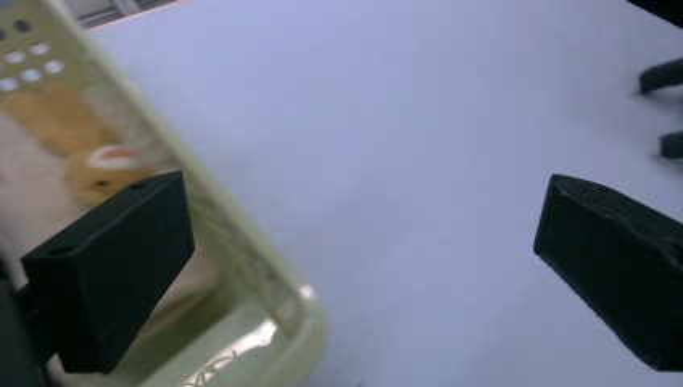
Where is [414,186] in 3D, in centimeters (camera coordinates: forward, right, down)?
(24.8, 5.2, -0.5)

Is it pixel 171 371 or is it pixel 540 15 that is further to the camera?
pixel 540 15

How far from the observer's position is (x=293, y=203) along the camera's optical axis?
0.23 meters

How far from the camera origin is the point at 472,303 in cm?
20.6

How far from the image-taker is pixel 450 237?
22.9 centimetres

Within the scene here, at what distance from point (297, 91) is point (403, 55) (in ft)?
0.36

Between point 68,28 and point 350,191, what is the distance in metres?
0.19

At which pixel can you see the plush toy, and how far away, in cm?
[97,165], 18.4 cm

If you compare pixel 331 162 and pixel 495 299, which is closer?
pixel 495 299

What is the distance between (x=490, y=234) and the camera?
23.2 centimetres

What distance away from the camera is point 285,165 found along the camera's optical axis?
24.9 centimetres

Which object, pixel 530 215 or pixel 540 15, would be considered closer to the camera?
pixel 530 215

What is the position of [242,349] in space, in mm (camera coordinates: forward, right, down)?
(181, -52, 81)

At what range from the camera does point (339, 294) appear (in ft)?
0.67

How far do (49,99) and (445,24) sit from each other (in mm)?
347

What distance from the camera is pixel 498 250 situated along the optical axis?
226 mm

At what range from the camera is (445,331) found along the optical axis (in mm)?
197
